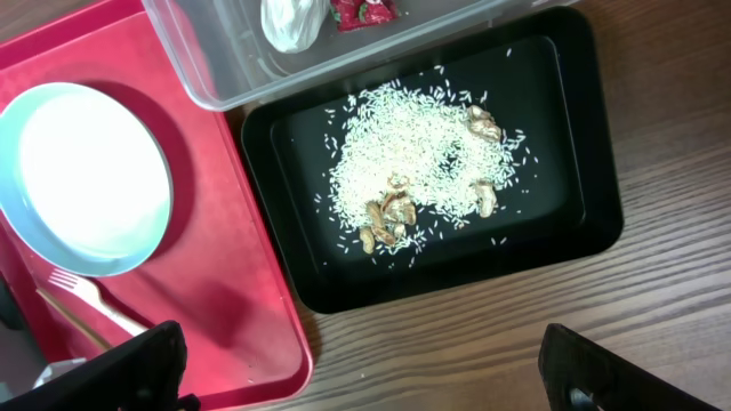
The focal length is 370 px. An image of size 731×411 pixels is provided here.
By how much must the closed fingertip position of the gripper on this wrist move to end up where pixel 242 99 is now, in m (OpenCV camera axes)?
(-0.074, -0.100, 0.135)

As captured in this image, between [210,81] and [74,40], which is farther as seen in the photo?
[74,40]

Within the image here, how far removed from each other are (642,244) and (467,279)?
0.505 feet

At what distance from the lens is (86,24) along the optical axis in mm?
325

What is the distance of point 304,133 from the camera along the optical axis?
329mm

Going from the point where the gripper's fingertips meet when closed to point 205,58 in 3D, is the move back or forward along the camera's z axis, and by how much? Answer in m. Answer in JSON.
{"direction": "forward", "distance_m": 0.163}

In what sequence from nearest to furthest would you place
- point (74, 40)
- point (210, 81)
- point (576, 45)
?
point (210, 81) < point (576, 45) < point (74, 40)

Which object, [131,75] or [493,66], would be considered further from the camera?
[131,75]

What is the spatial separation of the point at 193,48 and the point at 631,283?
1.318ft

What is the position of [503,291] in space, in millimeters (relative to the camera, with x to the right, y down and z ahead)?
(131, 81, 342)

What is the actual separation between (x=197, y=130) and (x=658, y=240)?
1.378 ft

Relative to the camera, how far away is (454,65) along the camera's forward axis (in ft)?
0.989

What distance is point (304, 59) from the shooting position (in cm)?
31.4

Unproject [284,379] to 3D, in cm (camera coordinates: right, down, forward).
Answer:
(-8.1, 18.5, 39.1)

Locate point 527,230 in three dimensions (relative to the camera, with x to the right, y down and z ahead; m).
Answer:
(0.146, 0.022, 0.327)

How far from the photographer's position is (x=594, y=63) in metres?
0.259

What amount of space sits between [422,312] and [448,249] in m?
0.069

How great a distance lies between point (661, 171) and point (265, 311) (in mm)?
378

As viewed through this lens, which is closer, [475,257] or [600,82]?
[600,82]

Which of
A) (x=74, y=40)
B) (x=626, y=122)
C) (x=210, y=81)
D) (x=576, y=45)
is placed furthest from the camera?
(x=74, y=40)

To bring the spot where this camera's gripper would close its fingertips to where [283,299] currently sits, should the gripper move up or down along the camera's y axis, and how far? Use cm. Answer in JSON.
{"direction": "down", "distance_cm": 5.9}

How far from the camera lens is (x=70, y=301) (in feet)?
1.318

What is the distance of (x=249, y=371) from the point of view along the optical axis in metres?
0.395

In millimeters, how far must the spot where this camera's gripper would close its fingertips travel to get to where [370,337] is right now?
292

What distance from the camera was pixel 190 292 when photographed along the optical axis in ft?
1.250

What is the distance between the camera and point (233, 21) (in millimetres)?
311

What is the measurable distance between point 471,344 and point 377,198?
0.559ft
